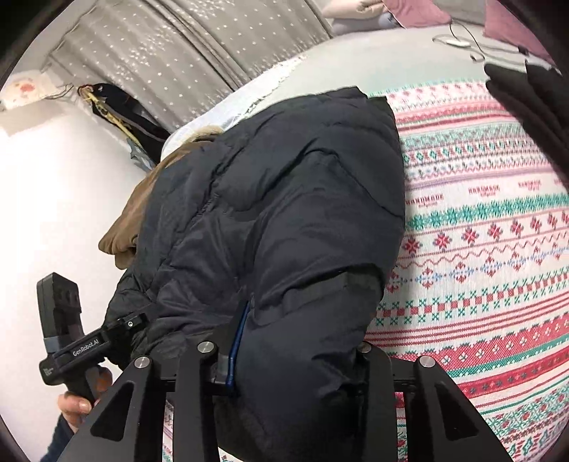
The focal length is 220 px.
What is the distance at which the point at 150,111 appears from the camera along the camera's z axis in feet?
4.65

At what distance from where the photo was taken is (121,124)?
1.35 metres

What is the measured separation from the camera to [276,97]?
1.722ft

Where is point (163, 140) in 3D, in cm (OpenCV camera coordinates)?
(-113.2, -101.2, 161.5)

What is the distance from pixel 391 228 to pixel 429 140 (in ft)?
0.52

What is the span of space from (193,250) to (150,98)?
210.3 centimetres

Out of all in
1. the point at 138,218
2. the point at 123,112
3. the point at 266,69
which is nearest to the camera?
the point at 138,218

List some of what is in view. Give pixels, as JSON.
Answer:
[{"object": "patterned bedspread", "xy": [480, 227]}]

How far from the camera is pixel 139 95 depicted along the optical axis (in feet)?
4.11

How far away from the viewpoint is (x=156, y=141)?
1.57 m

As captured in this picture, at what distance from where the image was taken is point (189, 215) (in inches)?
7.36

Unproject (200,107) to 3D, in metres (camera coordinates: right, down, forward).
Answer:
(-0.782, -1.309, 1.596)

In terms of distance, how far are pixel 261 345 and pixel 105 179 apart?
6.650 ft

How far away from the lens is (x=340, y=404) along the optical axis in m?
0.07

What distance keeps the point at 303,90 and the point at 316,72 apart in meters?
0.15

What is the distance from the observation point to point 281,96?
0.51 metres

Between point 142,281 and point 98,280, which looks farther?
point 98,280

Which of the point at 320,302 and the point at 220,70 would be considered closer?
the point at 320,302
